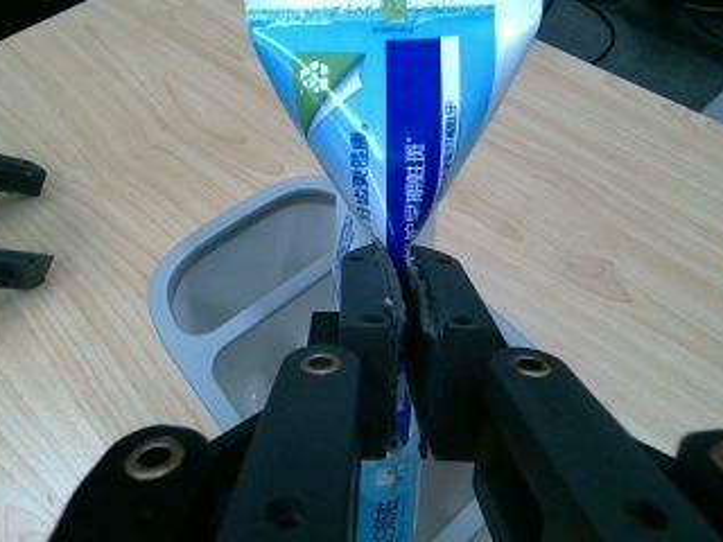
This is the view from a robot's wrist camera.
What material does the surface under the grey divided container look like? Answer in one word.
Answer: Wood
the spot at x=559, y=102 or the spot at x=292, y=312 nearer to camera
Answer: The spot at x=292, y=312
What's the straight distance from the flat blue-and-white toothpaste tube at x=389, y=125 over to the spot at x=55, y=105? No need to be exact. Don't use digits.
Answer: Thirty-seven centimetres
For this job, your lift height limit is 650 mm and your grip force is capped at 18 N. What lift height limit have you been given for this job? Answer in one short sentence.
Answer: The lift height limit is 650 mm.
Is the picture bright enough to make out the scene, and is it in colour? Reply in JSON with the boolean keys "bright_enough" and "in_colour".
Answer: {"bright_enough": true, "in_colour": true}
Tell me the distance from the viewpoint to the flat blue-and-white toothpaste tube at x=389, y=125. No need to be exact. Don't use digits.
Answer: Eight centimetres
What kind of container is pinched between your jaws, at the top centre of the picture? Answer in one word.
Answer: Tube
